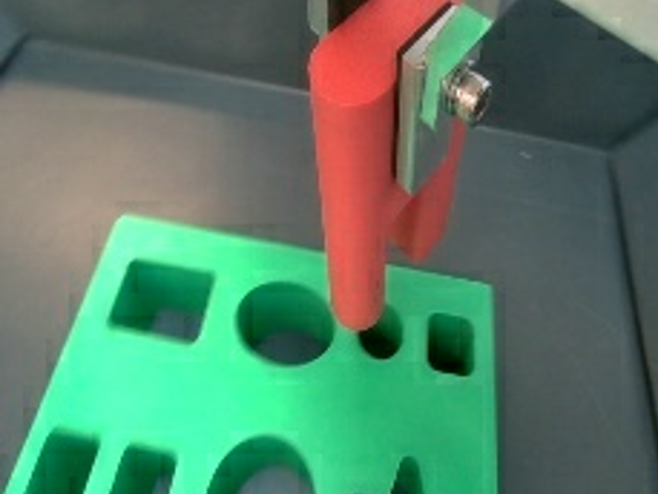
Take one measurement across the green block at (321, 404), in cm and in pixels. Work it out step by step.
Real span ≈ 23.2 cm
Edges: (44, 404), (492, 404)
Span in pixels = 492 − 44 = 448 px
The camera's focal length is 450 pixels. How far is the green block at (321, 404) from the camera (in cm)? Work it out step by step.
Distance from the camera = focal length × real span / span in pixels = 450 × 23.2 / 448 = 23.3 cm
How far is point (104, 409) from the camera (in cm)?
22.6
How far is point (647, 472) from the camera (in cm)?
27.6
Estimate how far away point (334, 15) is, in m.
0.124
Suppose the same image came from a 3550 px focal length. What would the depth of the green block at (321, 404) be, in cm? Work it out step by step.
Distance from the camera = focal length × real span / span in pixels = 3550 × 23.2 / 448 = 183.8 cm
